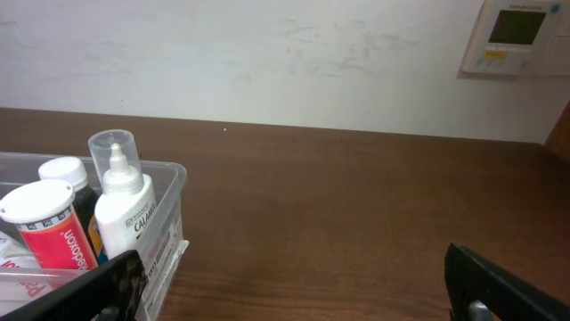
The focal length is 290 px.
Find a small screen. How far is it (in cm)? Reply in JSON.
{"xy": [516, 36], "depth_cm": 52.4}
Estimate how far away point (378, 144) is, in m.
0.576
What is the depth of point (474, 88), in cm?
59.6
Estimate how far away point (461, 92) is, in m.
0.600
